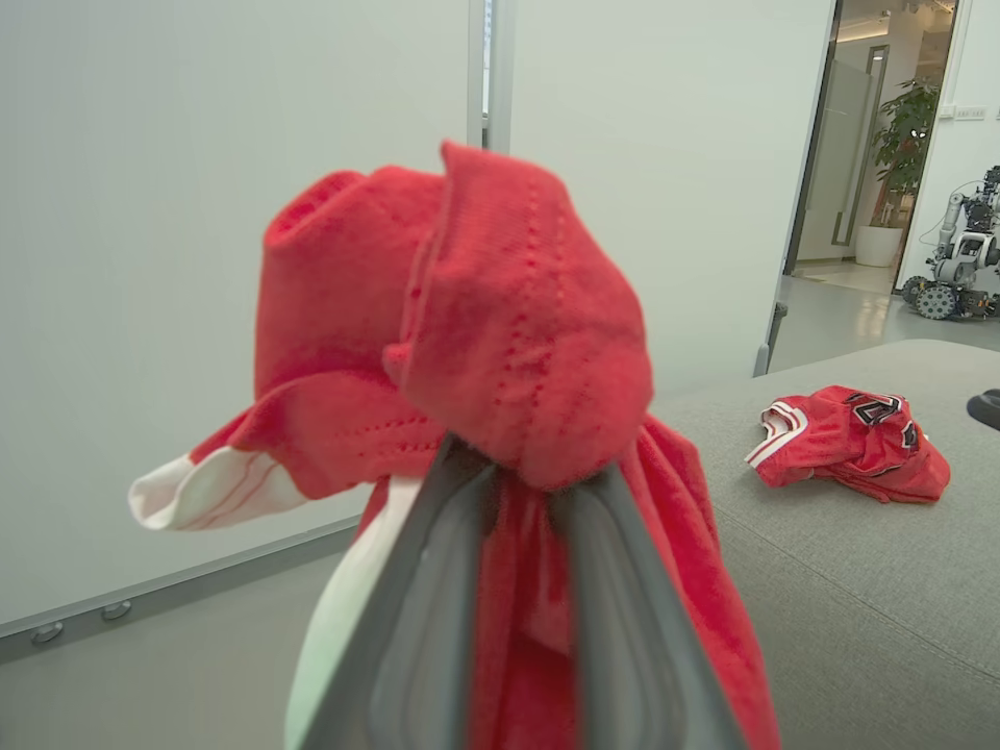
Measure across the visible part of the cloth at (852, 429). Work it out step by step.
Physical span ≈ 9.7 cm
Edge pixels: (845, 484), (858, 391)
Apparent span = √((858 − 845)² + (484 − 391)²) = 94 px
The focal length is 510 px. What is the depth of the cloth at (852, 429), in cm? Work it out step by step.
Distance = focal length × physical span ÷ apparent span = 510 × 9.7 ÷ 94 = 52.6 cm
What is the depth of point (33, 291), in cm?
56.7
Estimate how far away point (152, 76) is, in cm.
57.4
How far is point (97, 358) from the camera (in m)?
0.62
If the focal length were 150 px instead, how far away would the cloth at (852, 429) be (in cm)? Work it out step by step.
Distance = focal length × physical span ÷ apparent span = 150 × 9.7 ÷ 94 = 15.5 cm
